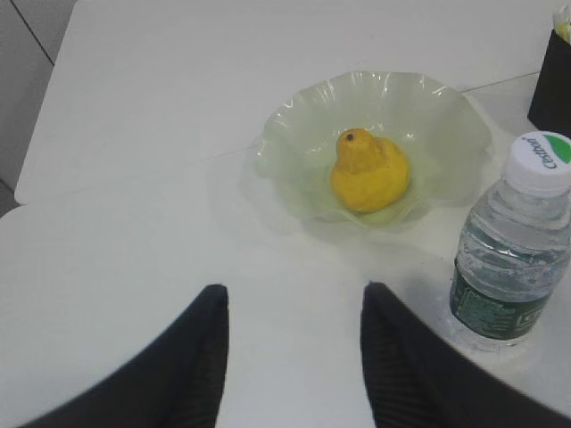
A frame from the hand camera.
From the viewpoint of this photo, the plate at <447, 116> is 0.45m away.
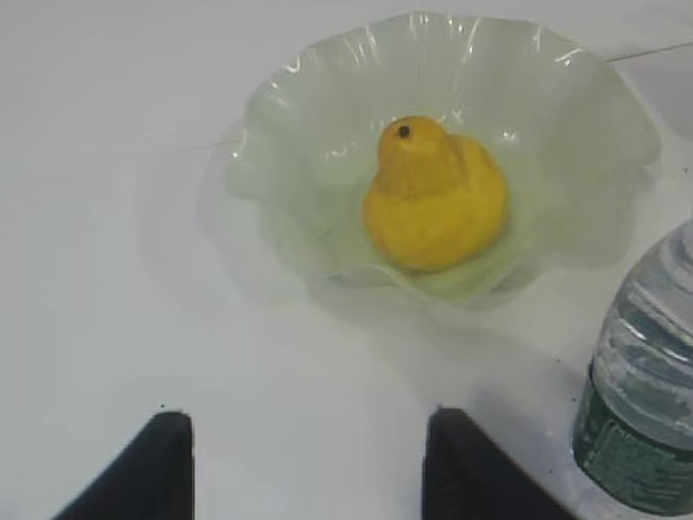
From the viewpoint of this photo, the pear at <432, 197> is 0.37m away.
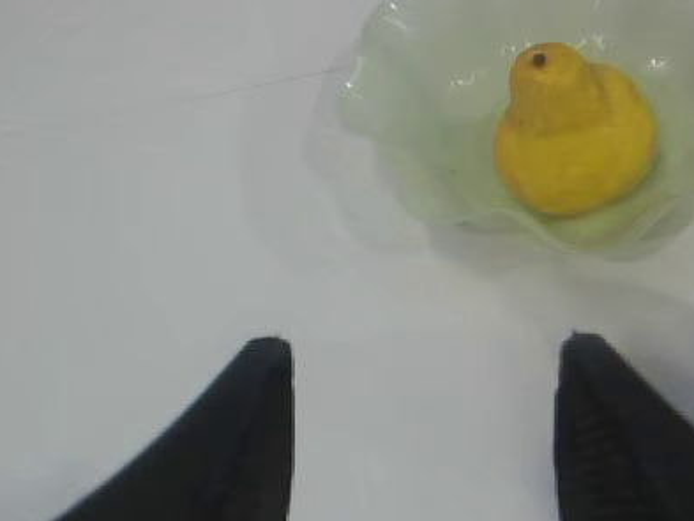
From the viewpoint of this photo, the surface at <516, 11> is 0.47m away.
